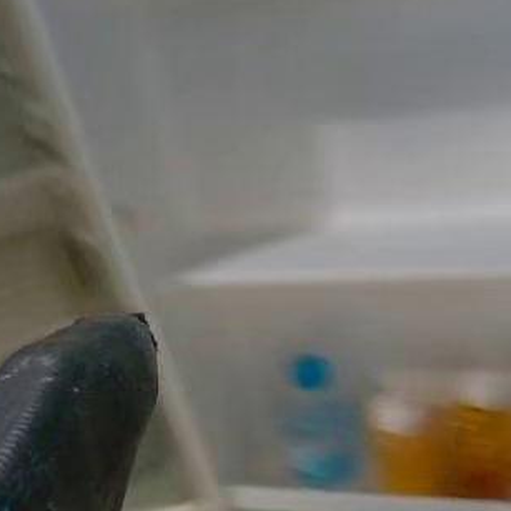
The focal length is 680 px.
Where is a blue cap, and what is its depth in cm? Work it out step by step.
Location: (312, 370)
Opposite edges: (290, 372), (332, 372)
Apparent span = 332 - 290 = 42 px
True span: about 3.5 cm
Depth = focal length * true span / apparent span = 680 * 3.5 / 42 = 56.7 cm
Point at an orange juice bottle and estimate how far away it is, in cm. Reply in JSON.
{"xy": [400, 423], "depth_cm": 56.6}
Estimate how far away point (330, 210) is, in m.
0.493
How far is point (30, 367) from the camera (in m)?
0.074
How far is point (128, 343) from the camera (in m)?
0.091
